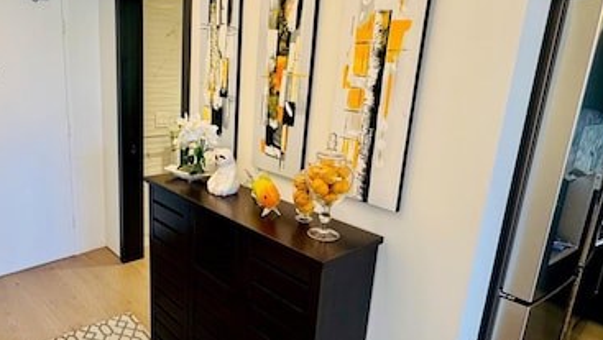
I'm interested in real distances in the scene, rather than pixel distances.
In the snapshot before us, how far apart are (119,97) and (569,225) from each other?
105 inches

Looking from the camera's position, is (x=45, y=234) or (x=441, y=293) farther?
(x=45, y=234)

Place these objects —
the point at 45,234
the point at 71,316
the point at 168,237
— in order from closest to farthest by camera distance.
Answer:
the point at 168,237, the point at 71,316, the point at 45,234

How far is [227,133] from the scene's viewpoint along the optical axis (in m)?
2.17

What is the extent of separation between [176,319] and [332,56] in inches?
58.6

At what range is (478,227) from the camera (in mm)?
1400

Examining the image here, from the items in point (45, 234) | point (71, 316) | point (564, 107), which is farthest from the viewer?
point (45, 234)

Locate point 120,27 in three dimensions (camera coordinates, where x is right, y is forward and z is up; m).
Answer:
(-1.26, 2.77, 0.99)

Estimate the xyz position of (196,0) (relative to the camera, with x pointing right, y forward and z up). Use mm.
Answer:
(-582, 2239, 914)

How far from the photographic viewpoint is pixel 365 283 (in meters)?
1.63

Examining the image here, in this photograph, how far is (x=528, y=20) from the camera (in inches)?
51.0

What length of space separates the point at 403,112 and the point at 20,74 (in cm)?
256

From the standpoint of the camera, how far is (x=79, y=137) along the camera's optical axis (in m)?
3.05

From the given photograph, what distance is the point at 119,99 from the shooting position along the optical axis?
2.92 metres

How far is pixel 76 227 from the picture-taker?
3188mm

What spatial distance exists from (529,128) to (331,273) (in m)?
0.77

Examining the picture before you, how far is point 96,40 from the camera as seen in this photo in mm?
2996

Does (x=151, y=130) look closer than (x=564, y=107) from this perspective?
No

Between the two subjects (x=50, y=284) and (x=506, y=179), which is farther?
(x=50, y=284)

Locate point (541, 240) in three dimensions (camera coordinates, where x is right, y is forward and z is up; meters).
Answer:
(0.75, 1.52, -0.23)

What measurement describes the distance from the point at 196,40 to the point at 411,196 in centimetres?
148

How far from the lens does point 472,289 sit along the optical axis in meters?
1.47

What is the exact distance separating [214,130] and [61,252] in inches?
80.4
